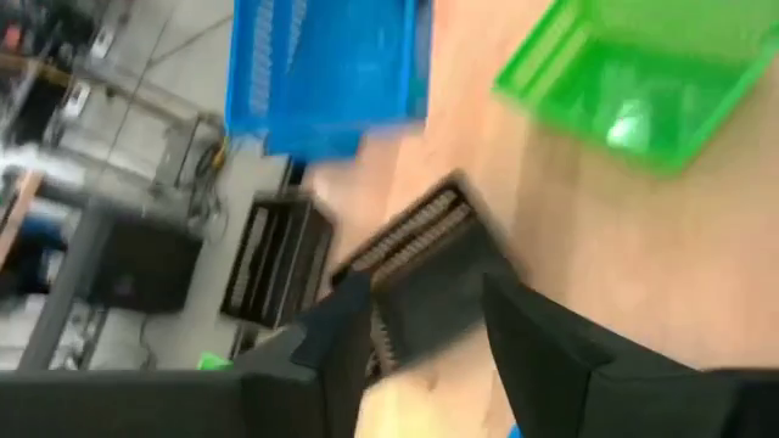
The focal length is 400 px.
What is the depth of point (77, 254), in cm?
200.3
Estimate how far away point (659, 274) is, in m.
0.255
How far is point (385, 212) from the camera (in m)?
0.420
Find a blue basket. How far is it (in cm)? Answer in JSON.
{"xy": [331, 55], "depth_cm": 27.0}
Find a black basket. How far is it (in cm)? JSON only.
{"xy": [429, 257], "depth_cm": 36.7}
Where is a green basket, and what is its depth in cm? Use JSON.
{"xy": [631, 71], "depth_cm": 31.1}
